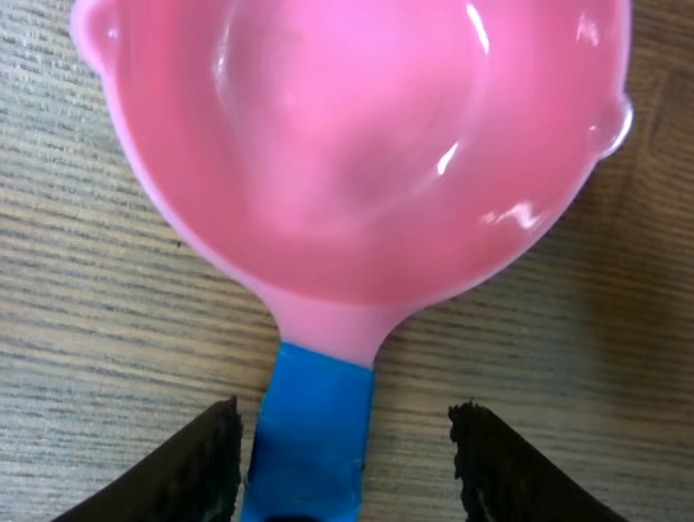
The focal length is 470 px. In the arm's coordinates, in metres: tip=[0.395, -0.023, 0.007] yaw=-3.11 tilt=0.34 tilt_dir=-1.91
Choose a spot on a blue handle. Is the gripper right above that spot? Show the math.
Blue handle: at (314, 422)
Spot straight below the gripper: (353, 430)
Offset right in the picture ≈ -0.009 m
Offset up in the picture ≈ 0.007 m
Picture right, in the arm's axes = (cos(yaw), sin(yaw)) = (cos(-3.11), sin(-3.11)) = (-1.000, -0.032)
Picture up, in the arm's axes = (-sin(yaw), cos(yaw)) = (0.032, -1.000)
Move = offset right * picture right + offset up * picture up = -0.009 * (-1.000, -0.032) + 0.007 * (0.032, -1.000) = (0.009, -0.007) m
New position = tip + move = (0.395, -0.023) + (0.009, -0.007) = (0.404, -0.030) m
Length of the move = sqrt(0.009^2 + (-0.007)^2) = 0.011 m
Lined up (within 0.02 m)? 0.011 < 0.02, so yes
